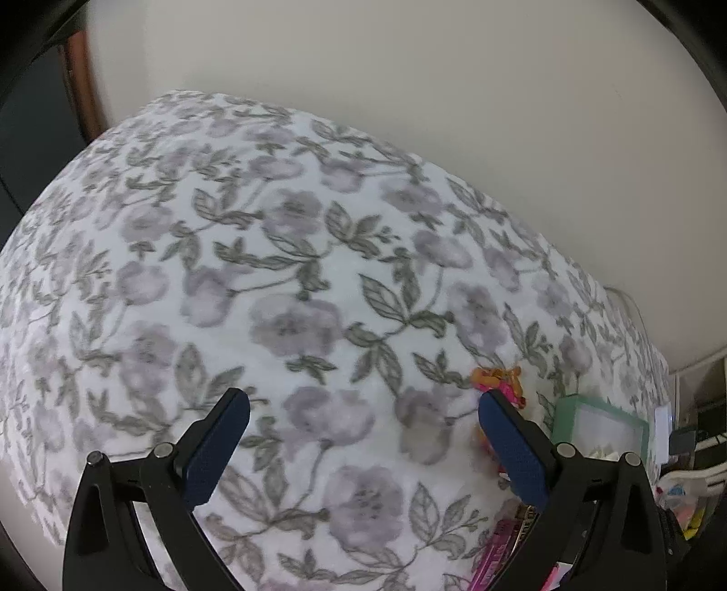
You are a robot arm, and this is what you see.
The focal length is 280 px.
From the camera's point of view, is the point at <479, 234> more than 60 centimetres away? Return a boolean.
false
Would you say the point at <165, 393> or the point at <347, 121> is farther from the camera?
the point at <347, 121>
Is the point at <553, 168> nearer than 47 centimetres to the camera or not? Return a boolean.
true
Given 11 centimetres, is the point at <290, 358> nearer the camera than that? Return a boolean.
false
So how far away from us is the point at <273, 305> in this picture, in cm?
21.9 centimetres
